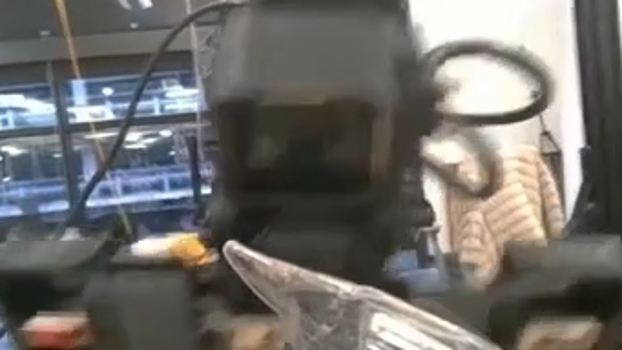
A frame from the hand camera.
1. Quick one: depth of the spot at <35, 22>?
approx. 4.41m
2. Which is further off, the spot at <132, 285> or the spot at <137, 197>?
the spot at <137, 197>
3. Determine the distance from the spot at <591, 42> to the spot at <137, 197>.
approx. 3.98m
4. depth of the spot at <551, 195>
approx. 2.69m
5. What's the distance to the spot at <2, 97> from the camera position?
approx. 4.36m
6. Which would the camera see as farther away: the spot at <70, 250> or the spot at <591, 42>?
the spot at <591, 42>
